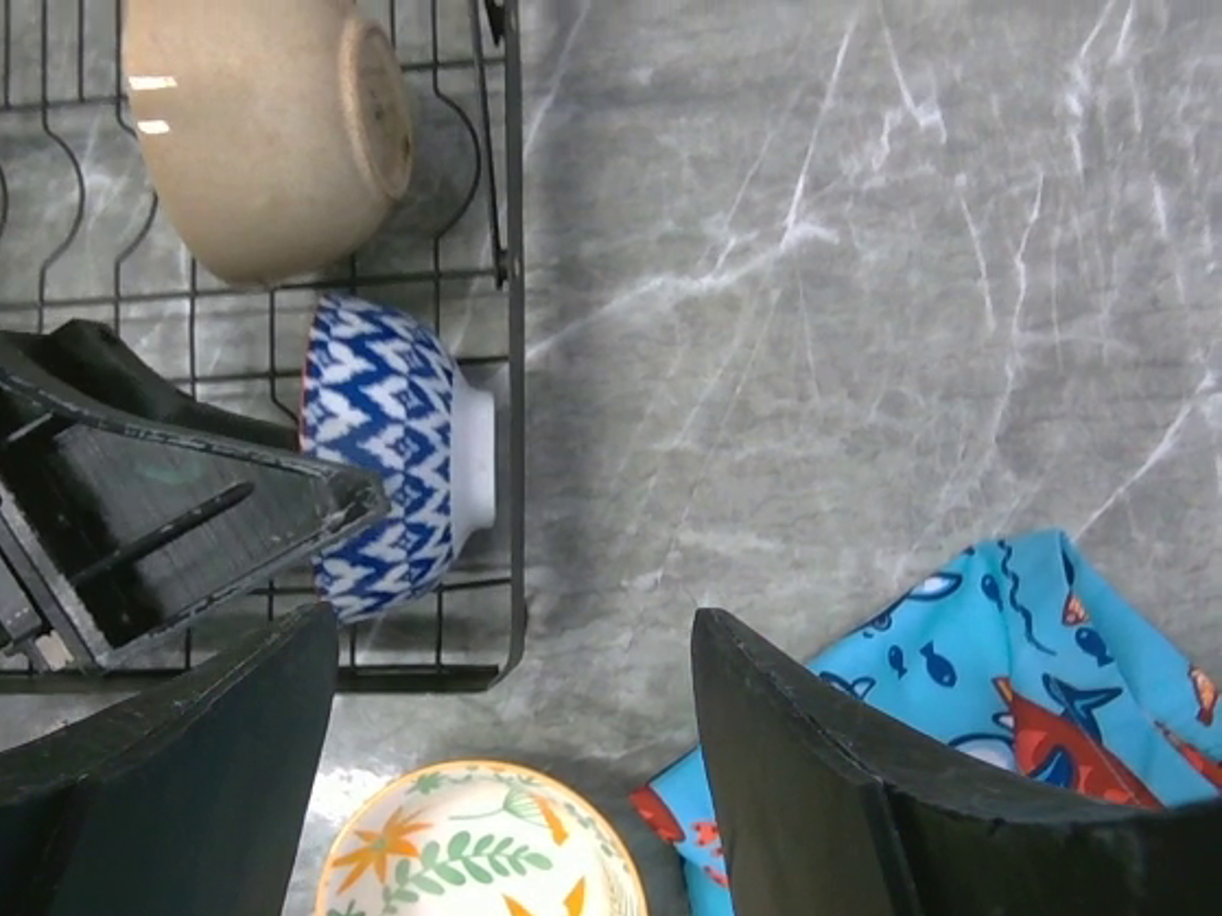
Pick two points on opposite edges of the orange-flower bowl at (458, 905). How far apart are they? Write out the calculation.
Physical size ≈ 12.0 cm
Opposite edges: (318, 905), (645, 905)
Size in pixels = 645 - 318 = 327 px
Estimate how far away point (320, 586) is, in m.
0.27
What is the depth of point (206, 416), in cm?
27.1
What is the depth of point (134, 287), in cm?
39.0
